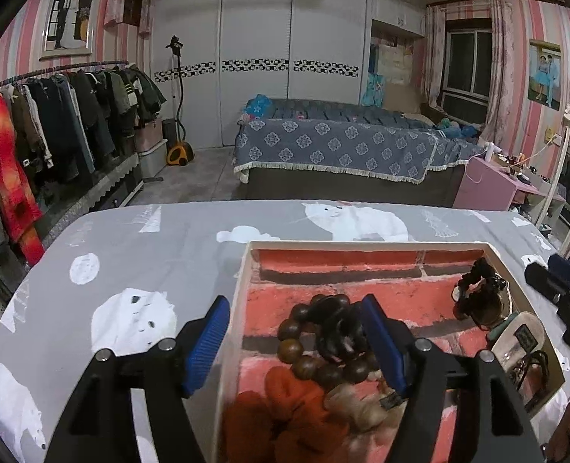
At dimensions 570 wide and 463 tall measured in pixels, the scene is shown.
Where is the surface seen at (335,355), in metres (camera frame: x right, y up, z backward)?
(0.035, -0.089, -0.150)

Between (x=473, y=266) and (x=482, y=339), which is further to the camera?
(x=473, y=266)

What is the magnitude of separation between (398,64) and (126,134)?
3.61 m

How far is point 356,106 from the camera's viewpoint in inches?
109.49

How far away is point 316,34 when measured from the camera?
7.542 feet

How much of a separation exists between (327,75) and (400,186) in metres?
2.19

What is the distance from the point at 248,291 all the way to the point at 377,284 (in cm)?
13.8

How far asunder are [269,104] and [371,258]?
8.659 ft

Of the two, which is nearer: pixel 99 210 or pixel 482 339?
pixel 482 339

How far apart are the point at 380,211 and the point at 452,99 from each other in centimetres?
336.5

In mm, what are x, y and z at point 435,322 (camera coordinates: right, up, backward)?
(153, -93, -193)

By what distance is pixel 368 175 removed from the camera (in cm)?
139.2

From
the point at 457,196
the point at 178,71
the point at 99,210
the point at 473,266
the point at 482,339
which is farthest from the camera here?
the point at 178,71

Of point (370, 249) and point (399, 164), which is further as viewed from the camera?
point (399, 164)

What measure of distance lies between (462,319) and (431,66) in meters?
3.54

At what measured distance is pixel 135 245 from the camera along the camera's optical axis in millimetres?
282

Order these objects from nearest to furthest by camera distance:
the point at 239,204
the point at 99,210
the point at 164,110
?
the point at 239,204
the point at 99,210
the point at 164,110

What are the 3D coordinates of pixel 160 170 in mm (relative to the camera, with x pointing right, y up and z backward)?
(-1502, 738, -2512)

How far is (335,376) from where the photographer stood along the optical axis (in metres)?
0.14

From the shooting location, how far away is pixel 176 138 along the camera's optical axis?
8.565 feet

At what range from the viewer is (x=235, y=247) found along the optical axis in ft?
0.95

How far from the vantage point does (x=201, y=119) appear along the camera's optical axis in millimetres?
2861

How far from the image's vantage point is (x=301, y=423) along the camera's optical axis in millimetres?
102
